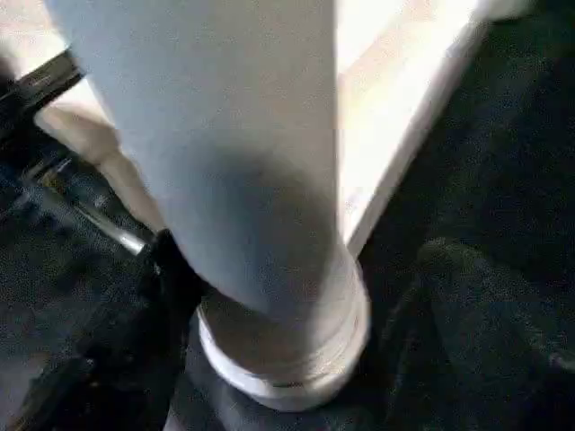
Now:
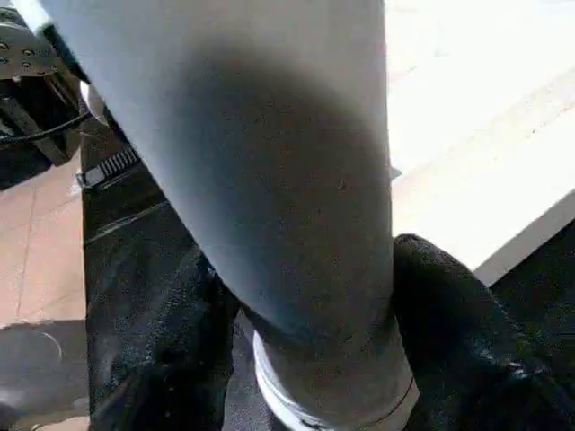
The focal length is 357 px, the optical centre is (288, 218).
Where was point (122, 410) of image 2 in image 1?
on the gripper
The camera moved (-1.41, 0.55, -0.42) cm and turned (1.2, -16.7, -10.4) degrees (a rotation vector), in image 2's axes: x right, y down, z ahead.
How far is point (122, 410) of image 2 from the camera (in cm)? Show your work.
In image 1: it moves with the camera, so can't triangulate
Estimated depth: about 5.9 cm
